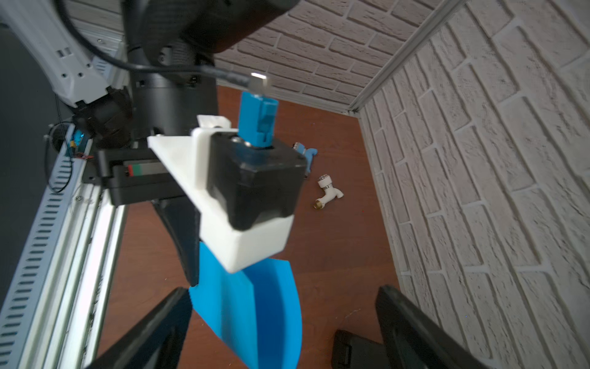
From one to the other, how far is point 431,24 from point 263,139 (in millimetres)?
774

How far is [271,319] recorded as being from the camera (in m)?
0.096

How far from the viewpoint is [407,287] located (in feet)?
2.049

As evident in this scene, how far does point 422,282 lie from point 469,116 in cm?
43.0

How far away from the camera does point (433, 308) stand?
556mm

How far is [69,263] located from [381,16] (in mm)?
894

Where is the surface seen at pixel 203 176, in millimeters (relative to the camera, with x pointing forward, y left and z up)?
(85, 34, 2)

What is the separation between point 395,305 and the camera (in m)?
0.083

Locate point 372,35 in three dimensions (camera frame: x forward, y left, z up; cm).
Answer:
(62.8, -26.5, 41.3)

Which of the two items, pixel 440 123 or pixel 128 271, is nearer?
pixel 128 271

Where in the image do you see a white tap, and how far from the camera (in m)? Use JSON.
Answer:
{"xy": [328, 191], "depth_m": 0.610}

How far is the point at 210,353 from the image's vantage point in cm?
39.2

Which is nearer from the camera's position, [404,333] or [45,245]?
[404,333]

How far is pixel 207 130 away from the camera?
8.1cm

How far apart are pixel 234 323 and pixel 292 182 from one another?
86mm

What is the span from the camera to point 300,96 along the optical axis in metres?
0.791

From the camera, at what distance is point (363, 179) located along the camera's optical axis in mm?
707

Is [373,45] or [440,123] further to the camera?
[373,45]
